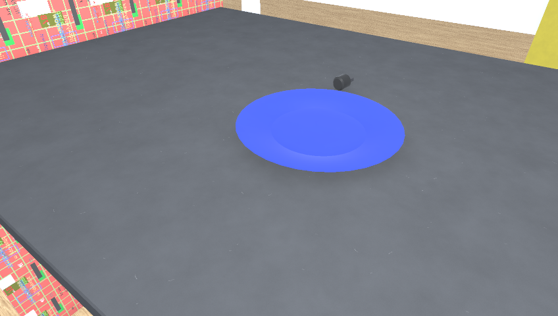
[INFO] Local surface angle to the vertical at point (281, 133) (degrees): 90
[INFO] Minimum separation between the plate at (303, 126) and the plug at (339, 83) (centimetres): 3.3
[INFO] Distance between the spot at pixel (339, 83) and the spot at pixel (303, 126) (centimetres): 16.5
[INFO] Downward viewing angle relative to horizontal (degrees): 35
